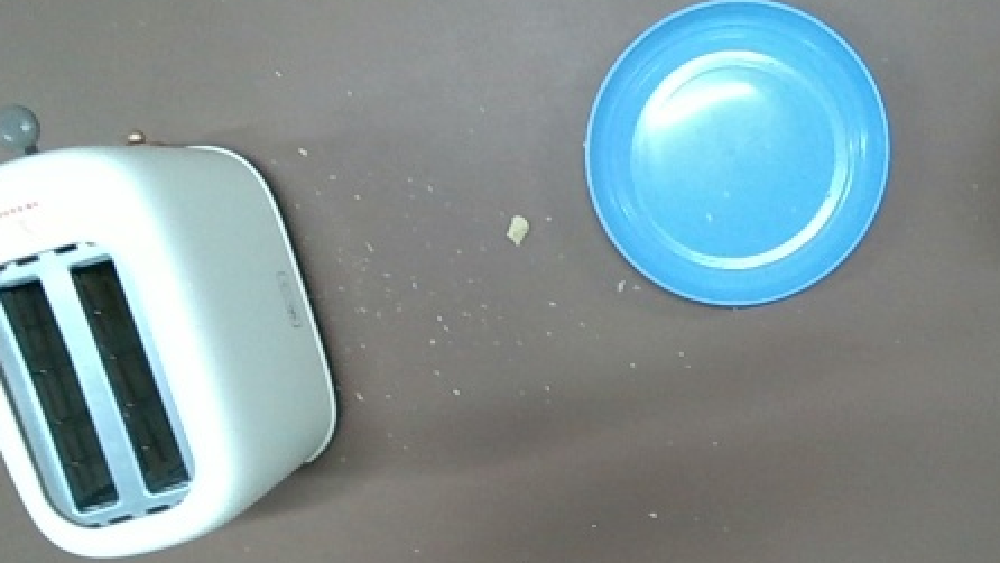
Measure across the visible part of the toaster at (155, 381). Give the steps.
True size ≈ 21.2 cm
Edge pixels: (74, 148), (206, 529)
Size in pixels = sqrt((206 - 74)^2 + (529 - 148)^2) = 403 px
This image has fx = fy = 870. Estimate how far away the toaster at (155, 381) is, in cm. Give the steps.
Depth = focal length * true size / size in pixels = 870 * 21.2 / 403 = 45.8 cm
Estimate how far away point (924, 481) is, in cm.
62.0
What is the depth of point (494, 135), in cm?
59.6
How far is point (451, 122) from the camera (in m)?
0.595
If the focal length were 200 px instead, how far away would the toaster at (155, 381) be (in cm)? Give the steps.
Depth = focal length * true size / size in pixels = 200 * 21.2 / 403 = 10.5 cm
